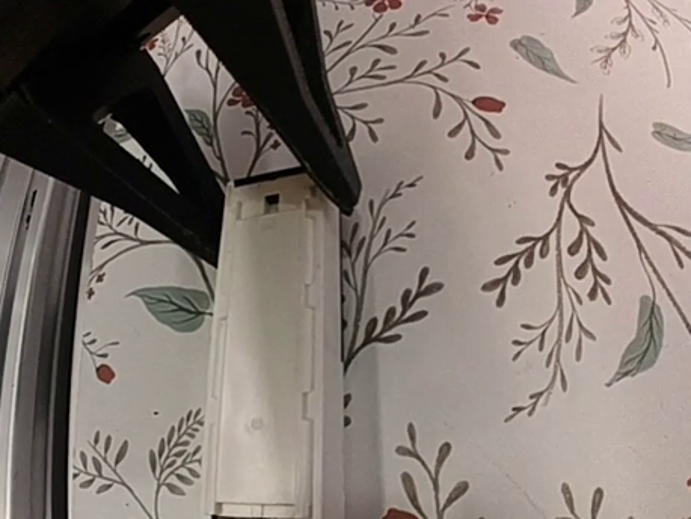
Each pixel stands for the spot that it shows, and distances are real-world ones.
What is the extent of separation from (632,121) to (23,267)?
9.38 inches

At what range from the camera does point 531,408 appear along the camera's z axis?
0.116 meters

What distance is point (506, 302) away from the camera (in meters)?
0.131

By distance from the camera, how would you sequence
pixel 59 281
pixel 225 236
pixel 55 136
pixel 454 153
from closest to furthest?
1. pixel 55 136
2. pixel 225 236
3. pixel 454 153
4. pixel 59 281

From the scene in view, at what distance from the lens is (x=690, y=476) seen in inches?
3.83

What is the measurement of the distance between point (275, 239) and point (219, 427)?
49 millimetres

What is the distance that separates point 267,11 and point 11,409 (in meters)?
0.159

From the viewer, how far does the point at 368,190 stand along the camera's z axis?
16.0cm

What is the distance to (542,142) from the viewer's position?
0.153 meters

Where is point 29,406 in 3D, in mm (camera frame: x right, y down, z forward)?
(-114, 53, 157)

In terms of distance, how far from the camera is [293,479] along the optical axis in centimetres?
9.9

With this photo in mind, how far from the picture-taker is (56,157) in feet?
0.368

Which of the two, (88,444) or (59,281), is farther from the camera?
(59,281)

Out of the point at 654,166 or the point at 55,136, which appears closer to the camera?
the point at 55,136

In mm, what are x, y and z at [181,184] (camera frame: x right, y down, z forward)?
(-50, -23, 152)

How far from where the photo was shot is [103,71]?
0.129 m

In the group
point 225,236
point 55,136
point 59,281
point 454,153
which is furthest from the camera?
point 59,281

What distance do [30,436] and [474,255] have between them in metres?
0.161

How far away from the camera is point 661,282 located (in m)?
0.122

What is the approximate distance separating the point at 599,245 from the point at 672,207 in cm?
2.8

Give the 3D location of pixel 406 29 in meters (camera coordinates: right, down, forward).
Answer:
(0.026, -0.094, 0.196)

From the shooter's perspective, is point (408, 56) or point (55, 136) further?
point (408, 56)

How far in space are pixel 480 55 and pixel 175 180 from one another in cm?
11.9
